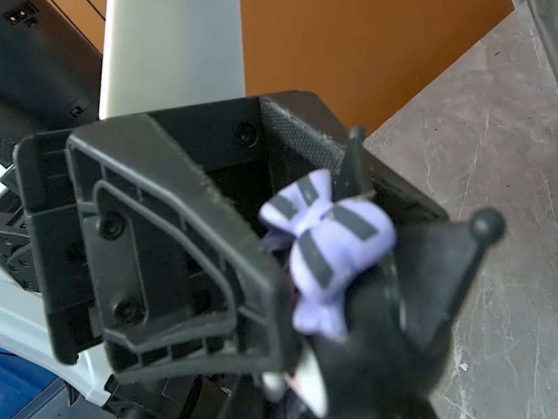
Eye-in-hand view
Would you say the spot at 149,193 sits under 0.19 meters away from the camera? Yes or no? Yes.
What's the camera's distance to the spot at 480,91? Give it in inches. Approximately 23.3 inches.
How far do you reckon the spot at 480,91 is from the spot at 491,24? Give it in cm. Approximately 22.5 centimeters.
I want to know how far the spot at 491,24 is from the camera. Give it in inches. Approximately 28.3 inches.
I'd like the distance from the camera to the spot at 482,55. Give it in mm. Approximately 646 millimeters.
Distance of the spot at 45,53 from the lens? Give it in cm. Approximately 18.2 centimeters.
